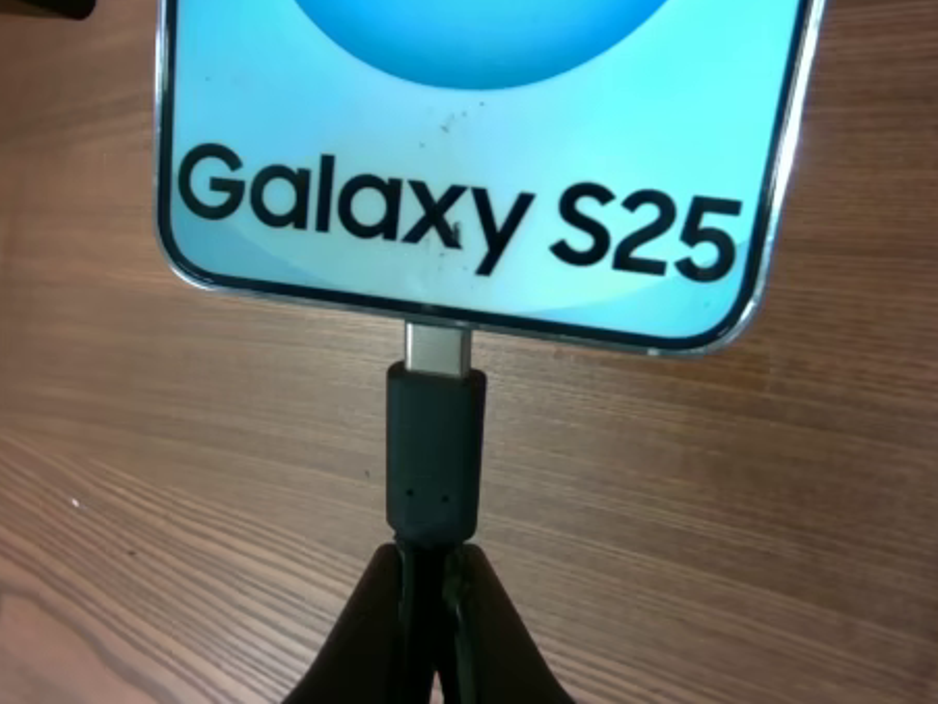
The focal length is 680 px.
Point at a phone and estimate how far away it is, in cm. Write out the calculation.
Location: (476, 136)
Endpoints: (158, 154), (791, 154)
Apparent span = 791 - 158 = 633 px
Physical span ~ 7.1 cm
Distance = focal length * physical span / apparent span = 680 * 7.1 / 633 = 7.6 cm
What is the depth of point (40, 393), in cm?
49.7
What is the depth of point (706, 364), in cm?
27.8
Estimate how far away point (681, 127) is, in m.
0.069
